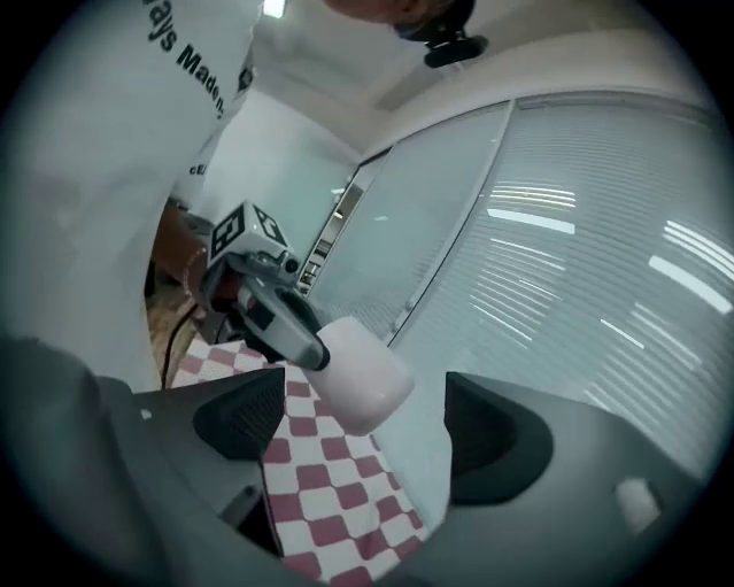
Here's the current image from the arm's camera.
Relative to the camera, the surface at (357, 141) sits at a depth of 2.1 m.
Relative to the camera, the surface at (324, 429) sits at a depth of 0.4 m.
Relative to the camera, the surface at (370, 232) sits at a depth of 1.1 m.
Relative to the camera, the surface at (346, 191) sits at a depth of 2.3 m.
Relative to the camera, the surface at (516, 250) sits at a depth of 0.4 m.
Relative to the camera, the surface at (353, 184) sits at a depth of 2.3 m.
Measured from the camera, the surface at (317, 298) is 1.4 m away.
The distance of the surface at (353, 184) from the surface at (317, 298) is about 1.9 m.
